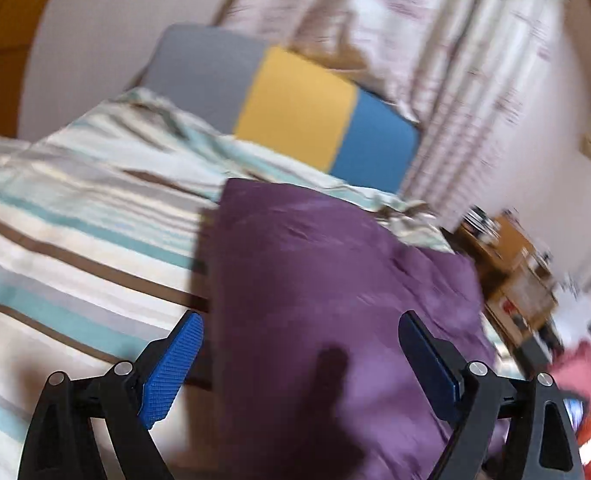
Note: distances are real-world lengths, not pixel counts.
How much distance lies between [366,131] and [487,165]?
841 millimetres

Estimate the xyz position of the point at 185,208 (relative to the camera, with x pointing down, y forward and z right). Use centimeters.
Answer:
(-4.3, 34.0, -15.0)

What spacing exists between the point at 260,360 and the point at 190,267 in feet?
0.539

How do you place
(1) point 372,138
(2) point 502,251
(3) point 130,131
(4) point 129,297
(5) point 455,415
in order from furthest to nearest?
(2) point 502,251 → (1) point 372,138 → (3) point 130,131 → (4) point 129,297 → (5) point 455,415

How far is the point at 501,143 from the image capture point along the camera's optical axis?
110.5cm

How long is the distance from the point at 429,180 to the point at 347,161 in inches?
19.92

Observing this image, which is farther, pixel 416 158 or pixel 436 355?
pixel 416 158

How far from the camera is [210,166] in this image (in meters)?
0.507

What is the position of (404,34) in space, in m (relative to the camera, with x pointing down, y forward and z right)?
(-0.826, 0.767, 0.428)

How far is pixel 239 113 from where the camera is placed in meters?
0.784

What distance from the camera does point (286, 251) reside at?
19.0 centimetres

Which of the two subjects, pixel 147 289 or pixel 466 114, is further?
pixel 466 114

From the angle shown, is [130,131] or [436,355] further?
[130,131]

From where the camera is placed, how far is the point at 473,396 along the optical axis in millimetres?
56

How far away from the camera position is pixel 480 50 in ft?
2.635

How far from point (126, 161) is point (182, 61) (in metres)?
0.522

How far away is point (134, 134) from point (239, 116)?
1.245ft

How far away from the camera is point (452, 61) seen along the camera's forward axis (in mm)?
854

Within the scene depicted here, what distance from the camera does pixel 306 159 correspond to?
91.0 cm

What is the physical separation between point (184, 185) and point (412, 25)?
1084mm

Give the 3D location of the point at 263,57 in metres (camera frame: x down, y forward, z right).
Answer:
(-0.608, 0.737, -0.111)

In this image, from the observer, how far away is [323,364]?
0.122m

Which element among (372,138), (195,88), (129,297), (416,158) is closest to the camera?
(129,297)
